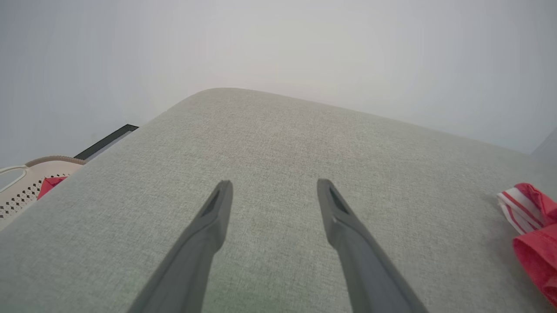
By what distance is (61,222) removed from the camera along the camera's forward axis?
182 millimetres

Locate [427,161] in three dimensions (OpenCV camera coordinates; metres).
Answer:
(0.188, 0.014, 0.265)

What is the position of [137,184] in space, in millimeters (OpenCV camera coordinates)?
(-146, 36, 220)

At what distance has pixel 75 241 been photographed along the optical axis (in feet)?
0.563

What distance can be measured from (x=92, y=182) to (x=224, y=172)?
5.52 inches

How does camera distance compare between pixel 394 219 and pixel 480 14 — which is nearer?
pixel 394 219

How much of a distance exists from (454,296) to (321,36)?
482 mm

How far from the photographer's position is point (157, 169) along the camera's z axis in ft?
0.774

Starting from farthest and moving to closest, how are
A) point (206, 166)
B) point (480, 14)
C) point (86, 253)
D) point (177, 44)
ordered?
1. point (177, 44)
2. point (480, 14)
3. point (206, 166)
4. point (86, 253)

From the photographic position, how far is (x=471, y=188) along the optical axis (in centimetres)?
23.3

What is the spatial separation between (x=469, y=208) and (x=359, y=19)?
1.309 feet

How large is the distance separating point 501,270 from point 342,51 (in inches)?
17.63

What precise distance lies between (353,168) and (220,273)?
6.89 inches

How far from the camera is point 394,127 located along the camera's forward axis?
329mm

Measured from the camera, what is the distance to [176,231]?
0.181 meters

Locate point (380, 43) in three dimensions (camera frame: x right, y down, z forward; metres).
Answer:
(0.218, -0.228, 0.448)

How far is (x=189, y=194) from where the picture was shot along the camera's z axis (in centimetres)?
21.0

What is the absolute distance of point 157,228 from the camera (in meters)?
0.184

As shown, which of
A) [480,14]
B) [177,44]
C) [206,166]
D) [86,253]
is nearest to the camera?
[86,253]

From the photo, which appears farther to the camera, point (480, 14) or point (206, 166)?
point (480, 14)

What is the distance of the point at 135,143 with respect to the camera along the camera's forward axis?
0.906 feet

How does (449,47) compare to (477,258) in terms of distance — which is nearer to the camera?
(477,258)

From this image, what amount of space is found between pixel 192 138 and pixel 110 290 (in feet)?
0.591
